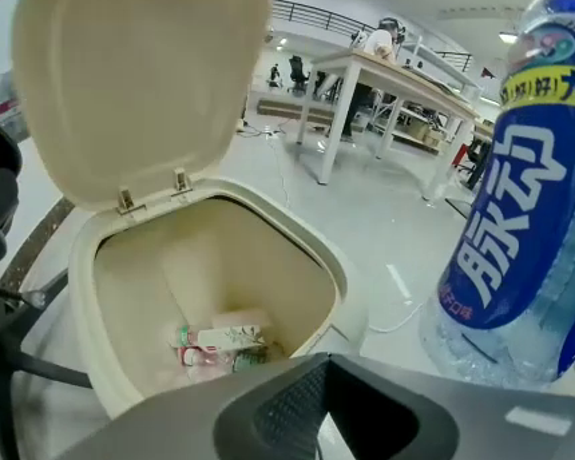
Taking the point at (455, 112) as the reference, how far behind it is the point at (236, 141) in depth? (in centimetres) 76.1 centimetres farther.
Checking: how far is the point at (416, 351) from my camera right now? (in centimetres) The camera is 46.6 centimetres from the point at (416, 351).
Let me check the distance from the point at (236, 141) to the point at (381, 111). (in centimetres) roughly 337.4 centimetres
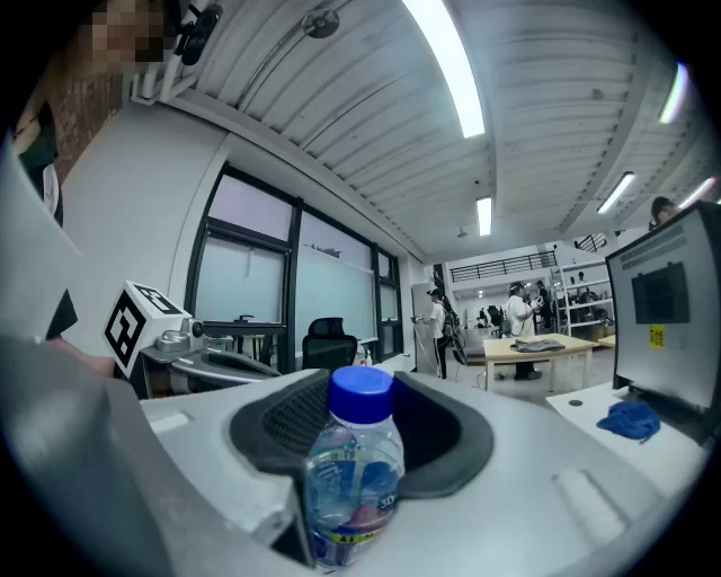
Taking the point at (386, 183) as the reference, how far behind it is the point at (473, 228) in depth? (in centimetres) 102.4 centimetres farther.
Checking: how far is the point at (465, 184) from my camera right now? (in centimetres) The camera is 195.7 centimetres from the point at (465, 184).
Let me check the distance from the point at (409, 264) to the point at (340, 309). (in centimetres) roughly 216.3 centimetres
